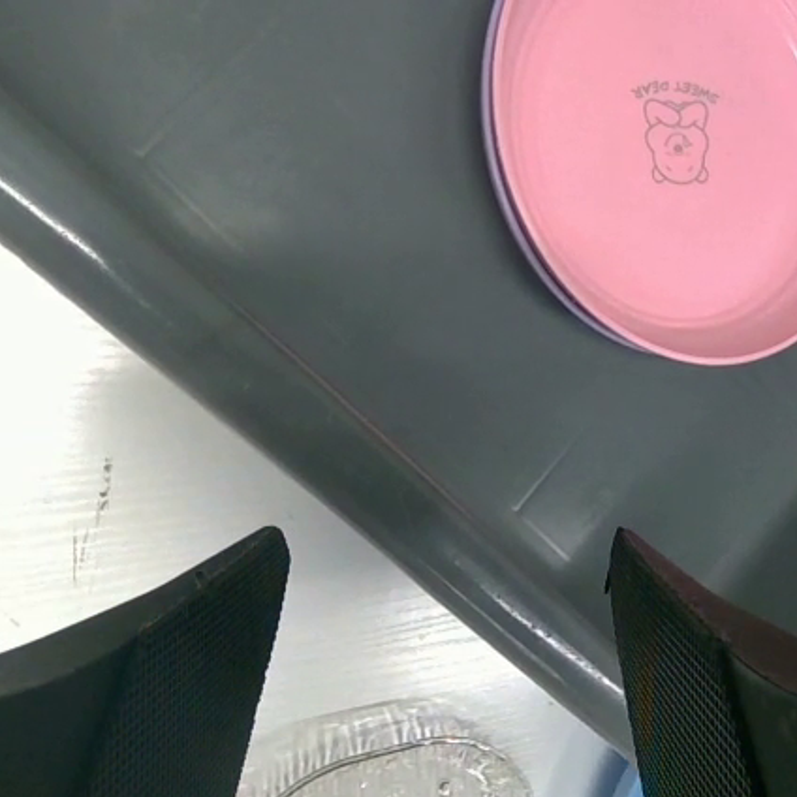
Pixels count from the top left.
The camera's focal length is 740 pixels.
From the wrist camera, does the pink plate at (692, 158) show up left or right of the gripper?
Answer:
right
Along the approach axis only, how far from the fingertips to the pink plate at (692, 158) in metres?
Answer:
approx. 0.222 m
